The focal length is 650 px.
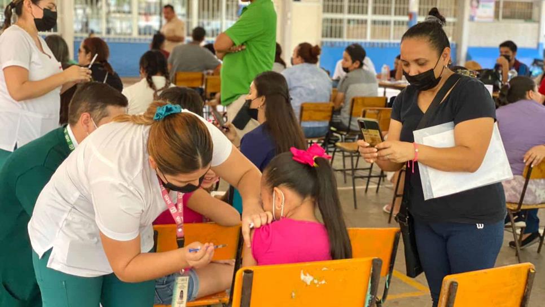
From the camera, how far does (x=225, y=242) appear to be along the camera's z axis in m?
2.46

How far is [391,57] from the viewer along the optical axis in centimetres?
1895

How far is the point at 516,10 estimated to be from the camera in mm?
20312

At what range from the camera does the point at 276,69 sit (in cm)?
742

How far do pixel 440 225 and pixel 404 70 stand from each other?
0.56 meters

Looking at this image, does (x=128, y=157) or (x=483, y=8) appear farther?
(x=483, y=8)

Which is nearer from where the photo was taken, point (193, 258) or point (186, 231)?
point (193, 258)

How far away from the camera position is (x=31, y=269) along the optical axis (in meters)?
2.58

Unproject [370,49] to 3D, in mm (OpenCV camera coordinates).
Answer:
(2834, -2980, 18641)

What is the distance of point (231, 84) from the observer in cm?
466

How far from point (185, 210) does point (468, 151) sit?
3.94 ft

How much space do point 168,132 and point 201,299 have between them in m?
1.07

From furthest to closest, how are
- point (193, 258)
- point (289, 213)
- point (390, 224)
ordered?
point (390, 224)
point (289, 213)
point (193, 258)

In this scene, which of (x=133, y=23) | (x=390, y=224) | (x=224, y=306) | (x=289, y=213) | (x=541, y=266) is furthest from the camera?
(x=133, y=23)

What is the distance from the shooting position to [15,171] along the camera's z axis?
2.21 metres

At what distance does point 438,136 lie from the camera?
7.25 ft

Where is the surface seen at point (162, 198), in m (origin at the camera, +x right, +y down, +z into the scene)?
(-0.32, 0.13, 1.91)

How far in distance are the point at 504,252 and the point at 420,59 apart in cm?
267

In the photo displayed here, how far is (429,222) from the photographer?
232 centimetres

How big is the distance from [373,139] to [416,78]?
252 millimetres

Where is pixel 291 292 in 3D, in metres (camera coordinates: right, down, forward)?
(0.06, 0.39, 1.84)

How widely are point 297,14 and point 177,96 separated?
1383 centimetres

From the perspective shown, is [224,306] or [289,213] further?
[224,306]
